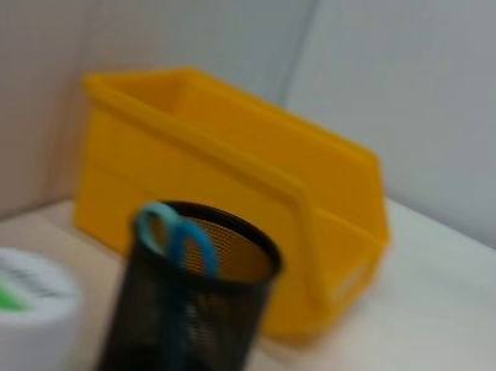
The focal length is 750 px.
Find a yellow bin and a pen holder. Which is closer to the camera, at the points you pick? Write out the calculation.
Yellow bin: at (174, 135), depth ≈ 50.5 cm
Pen holder: at (182, 332), depth ≈ 36.2 cm
Depths: 36.2 < 50.5
Closer to the camera: pen holder
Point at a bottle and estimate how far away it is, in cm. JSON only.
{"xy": [1, 307], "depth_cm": 15.7}
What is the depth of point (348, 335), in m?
0.556
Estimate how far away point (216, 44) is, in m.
0.731
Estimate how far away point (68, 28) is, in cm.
53.4
